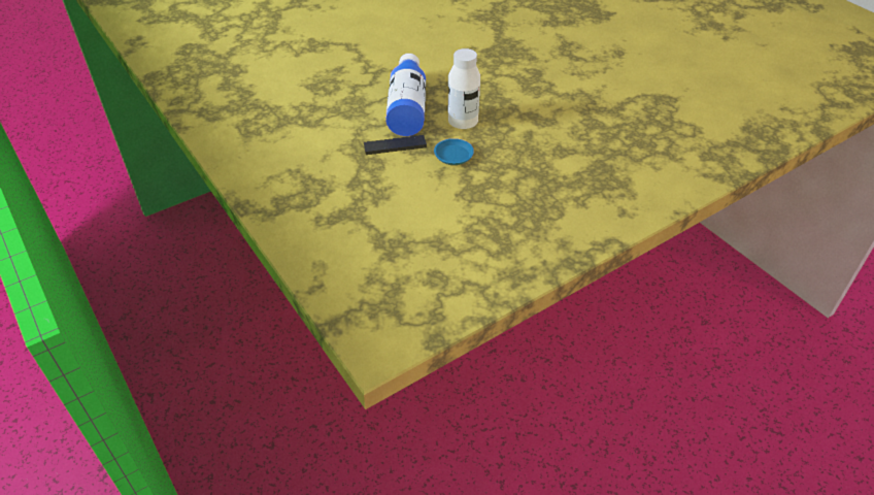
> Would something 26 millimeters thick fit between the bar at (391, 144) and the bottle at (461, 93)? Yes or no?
yes
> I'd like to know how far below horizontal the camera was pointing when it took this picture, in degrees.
45
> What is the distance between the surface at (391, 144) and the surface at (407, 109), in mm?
52
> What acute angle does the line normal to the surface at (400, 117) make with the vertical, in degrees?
90
